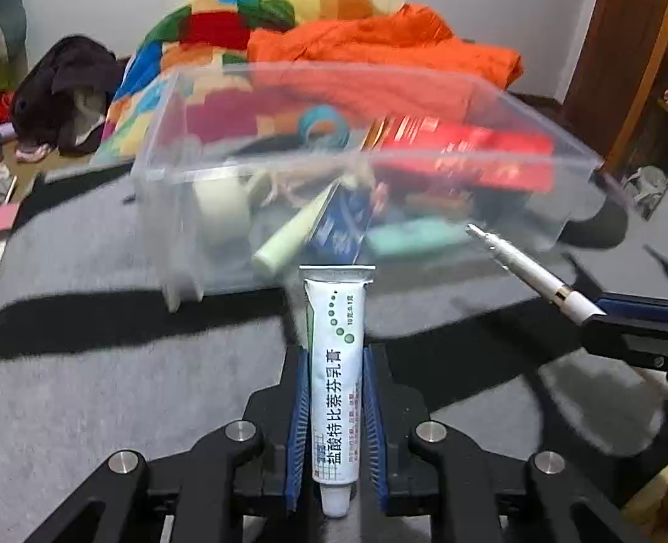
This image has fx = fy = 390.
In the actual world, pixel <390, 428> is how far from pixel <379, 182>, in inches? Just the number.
4.4
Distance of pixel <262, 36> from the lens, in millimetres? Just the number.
671
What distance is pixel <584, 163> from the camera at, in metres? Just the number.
0.189
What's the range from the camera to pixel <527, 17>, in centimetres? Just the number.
166.0
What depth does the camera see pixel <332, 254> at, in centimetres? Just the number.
19.0
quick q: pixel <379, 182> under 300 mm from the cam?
Yes.
